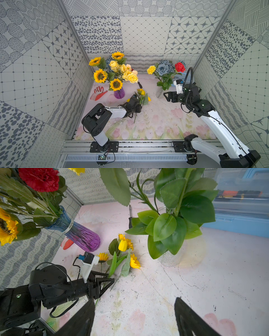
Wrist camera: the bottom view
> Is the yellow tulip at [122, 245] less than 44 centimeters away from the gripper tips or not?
yes
